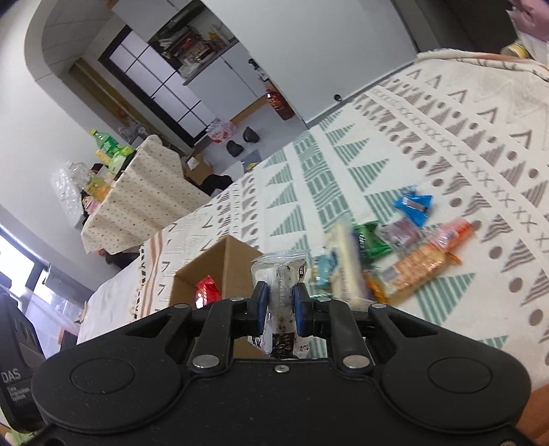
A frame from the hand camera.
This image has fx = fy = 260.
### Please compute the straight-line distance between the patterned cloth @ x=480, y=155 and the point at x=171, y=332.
391mm

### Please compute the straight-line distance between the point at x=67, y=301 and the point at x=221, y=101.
2529mm

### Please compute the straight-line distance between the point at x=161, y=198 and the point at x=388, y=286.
863mm

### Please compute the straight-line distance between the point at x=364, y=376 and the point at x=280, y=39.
1505mm

